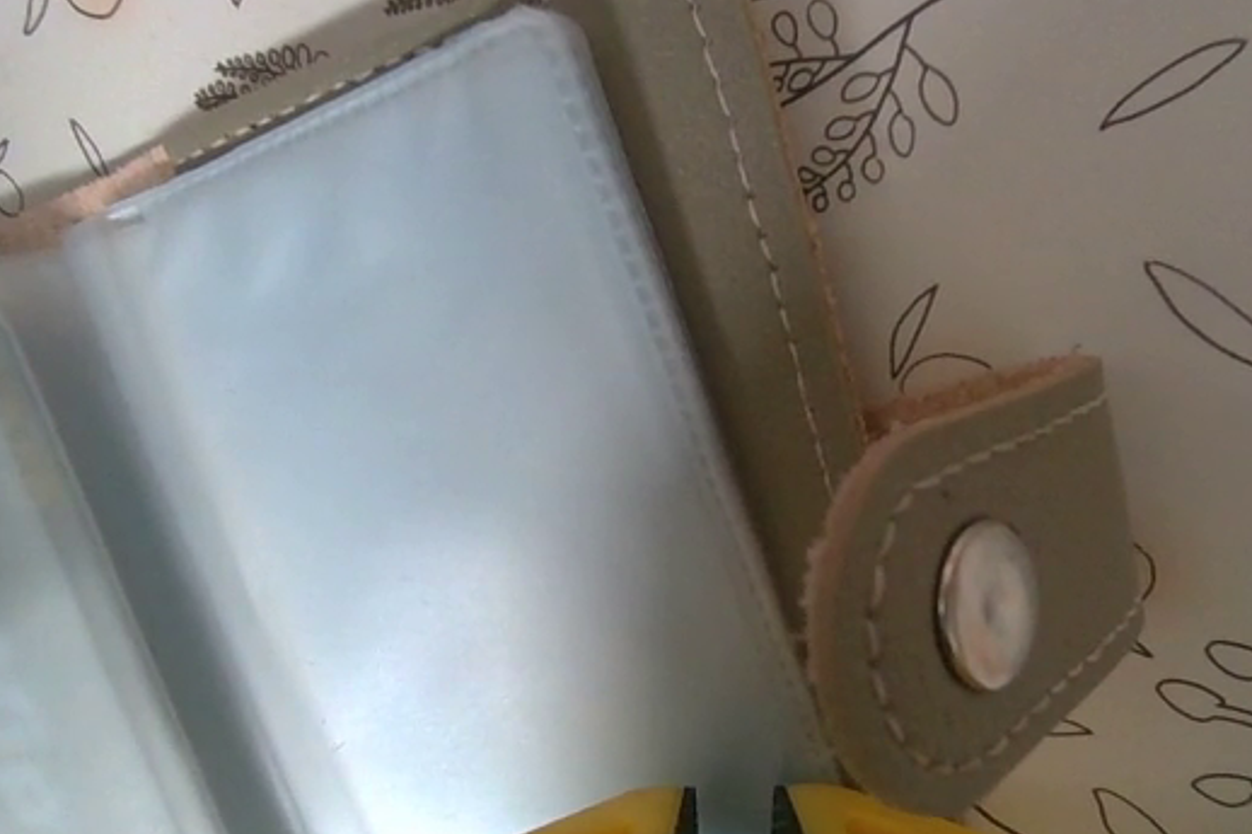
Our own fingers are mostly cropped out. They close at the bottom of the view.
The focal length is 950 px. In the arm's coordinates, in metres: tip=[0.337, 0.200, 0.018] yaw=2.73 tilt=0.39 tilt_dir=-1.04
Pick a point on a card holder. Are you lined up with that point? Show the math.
Card holder: pixel (697, 180)
Where the gripper would land: (739, 827)
Offset right in the picture: about -0.002 m
Offset up in the picture: about 0.061 m
Picture right, in the arm's axes = (cos(yaw), sin(yaw)) = (cos(2.73), sin(2.73)) = (-0.916, 0.400)
Picture up, in the arm's axes = (-sin(yaw), cos(yaw)) = (-0.400, -0.916)
Move = offset right * picture right + offset up * picture up = -0.002 * (-0.916, 0.400) + 0.061 * (-0.400, -0.916) = (-0.023, -0.057) m
New position = tip + move = (0.337, 0.200) + (-0.023, -0.057) = (0.314, 0.143) m
Distance to move = sqrt((-0.023)^2 + (-0.057)^2) = 0.061 m
Lined up (within 0.02 m)? 0.061 >= 0.02, so no
